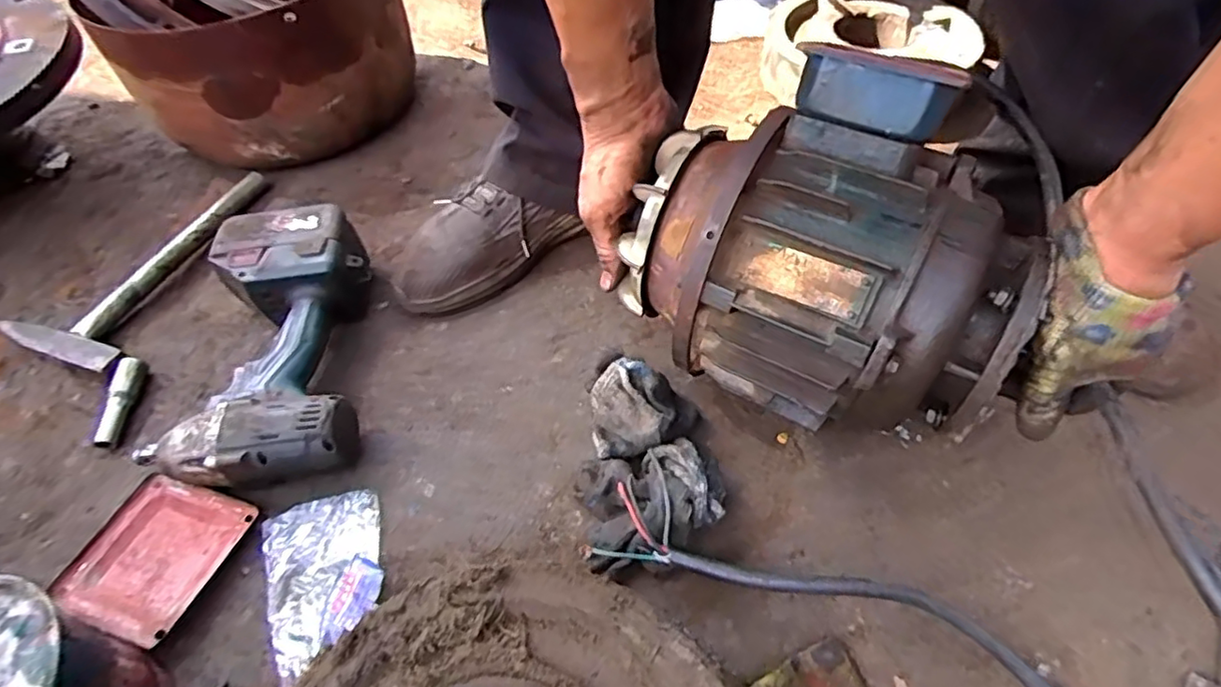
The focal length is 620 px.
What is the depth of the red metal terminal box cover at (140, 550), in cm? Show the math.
Opposite edges: (207, 488), (97, 628)
True size across the view ≈ 12.6 cm
Size in pixels = √((207 − 97)² + (628 − 488)²) = 178 px
Distance = focal length × true size / size in pixels = 620 × 12.6 / 178 = 43.9 cm
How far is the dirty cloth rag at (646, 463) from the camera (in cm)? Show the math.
Opposite edges: (615, 350), (616, 553)
True size across the view ≈ 14.4 cm
Size in pixels = √((616 − 615)² + (553 − 350)²) = 203 px
Distance = focal length × true size / size in pixels = 620 × 14.4 / 203 = 44.0 cm
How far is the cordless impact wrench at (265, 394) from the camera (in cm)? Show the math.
Opposite edges: (253, 213), (253, 486)
True size across the view ≈ 22.4 cm
Size in pixels = 486 − 213 = 273 px
Distance = focal length × true size / size in pixels = 620 × 22.4 / 273 = 50.9 cm
